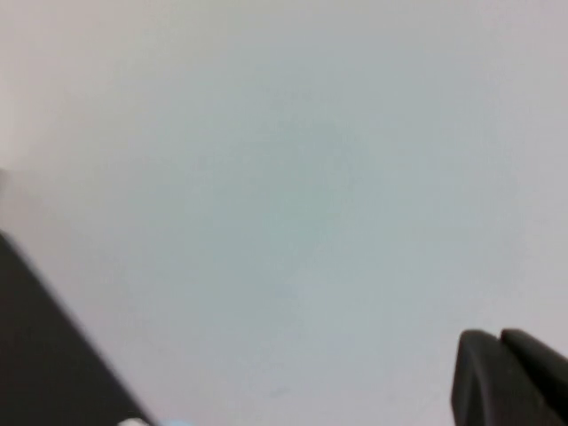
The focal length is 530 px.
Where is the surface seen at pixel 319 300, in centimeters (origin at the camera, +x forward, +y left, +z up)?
(65.5, -5.2, -9.9)

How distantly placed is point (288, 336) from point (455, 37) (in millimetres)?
395

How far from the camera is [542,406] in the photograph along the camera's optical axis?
0.267ft

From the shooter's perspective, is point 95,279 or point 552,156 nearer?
point 552,156

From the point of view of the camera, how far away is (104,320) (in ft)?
2.46

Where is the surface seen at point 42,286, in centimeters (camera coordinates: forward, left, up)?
(77.5, 33.6, -9.6)

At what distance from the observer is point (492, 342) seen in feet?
0.34

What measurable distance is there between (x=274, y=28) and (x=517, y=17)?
26.2 cm

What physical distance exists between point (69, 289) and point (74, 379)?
0.465ft

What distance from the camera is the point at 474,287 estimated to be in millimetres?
602

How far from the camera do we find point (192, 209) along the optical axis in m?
0.69

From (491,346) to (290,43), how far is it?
0.57m

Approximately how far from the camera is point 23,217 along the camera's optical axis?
0.78 metres

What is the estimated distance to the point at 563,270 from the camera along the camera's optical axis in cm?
57.0

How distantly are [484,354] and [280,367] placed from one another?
603 mm

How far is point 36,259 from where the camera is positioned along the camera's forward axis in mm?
776

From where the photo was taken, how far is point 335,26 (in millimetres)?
612

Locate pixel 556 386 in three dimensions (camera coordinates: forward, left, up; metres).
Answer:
(0.089, -0.046, -0.028)

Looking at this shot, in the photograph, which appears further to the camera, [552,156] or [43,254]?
[43,254]
